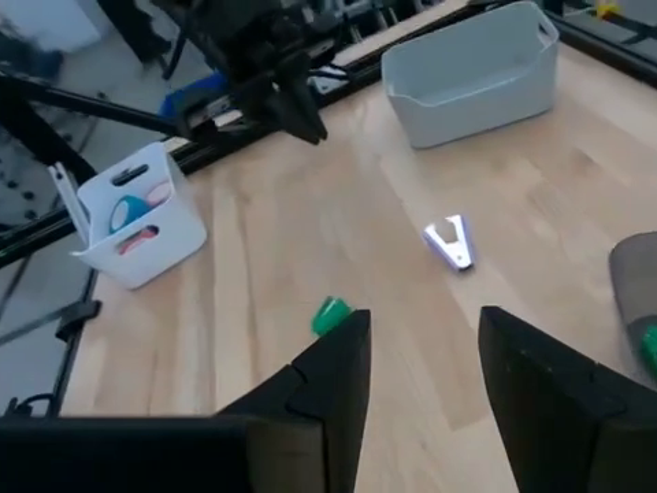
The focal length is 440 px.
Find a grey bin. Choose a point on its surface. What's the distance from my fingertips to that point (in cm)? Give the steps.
Where the fingertips would meet: at (424, 325), depth ≈ 10.9 cm
Grey bin: at (468, 76), depth ≈ 59.7 cm
Ahead = object depth - fingertip depth = 59.7 - 10.9 = 48.8 cm
Right of the fingertips ≈ 10.7 cm
Down from the fingertips ≈ -25.3 cm
Distance = √(ahead² + right² + down²) = √(48.8² + 10.7² + (-25.3)²) = 56.0 cm
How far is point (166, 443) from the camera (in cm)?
3.5
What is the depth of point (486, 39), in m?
0.567
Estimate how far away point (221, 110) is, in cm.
40.4
